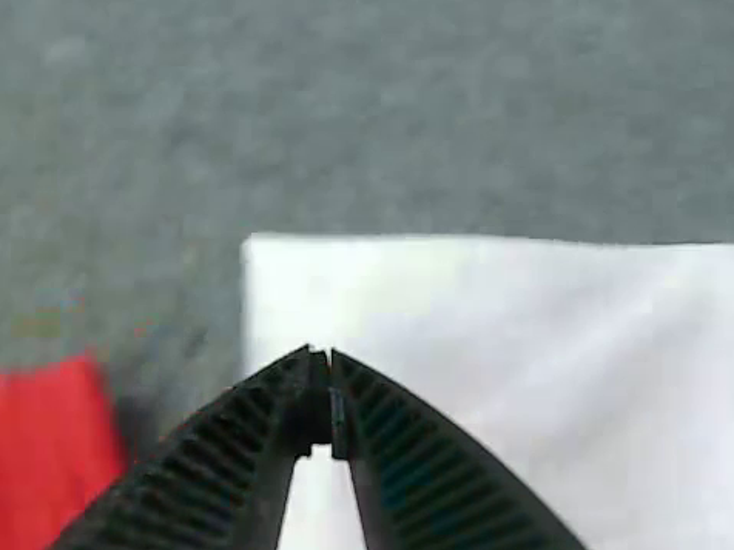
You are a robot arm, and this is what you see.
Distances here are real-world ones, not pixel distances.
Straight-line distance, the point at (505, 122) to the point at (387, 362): 0.124 m.
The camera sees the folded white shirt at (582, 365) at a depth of 0.202 m.
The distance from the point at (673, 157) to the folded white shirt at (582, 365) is 0.119 m.
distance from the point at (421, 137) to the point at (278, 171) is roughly 0.056 m
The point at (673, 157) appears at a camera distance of 0.276 m.
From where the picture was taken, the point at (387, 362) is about 0.194 m away.
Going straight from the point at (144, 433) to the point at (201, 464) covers 0.106 m.
